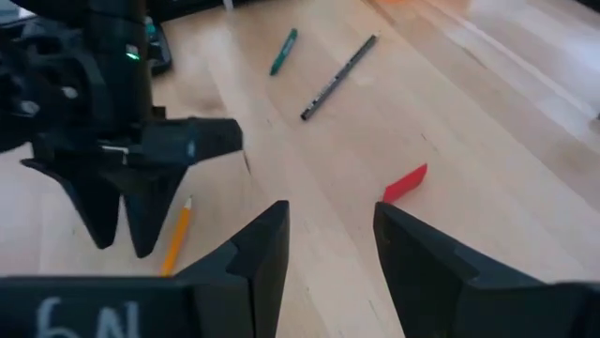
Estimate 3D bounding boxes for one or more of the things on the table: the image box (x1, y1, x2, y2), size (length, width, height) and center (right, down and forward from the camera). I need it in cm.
red plastic piece: [382, 163, 428, 203], [4.7, 0.9, 1.9], [8.7, 1.5, 25.3] cm

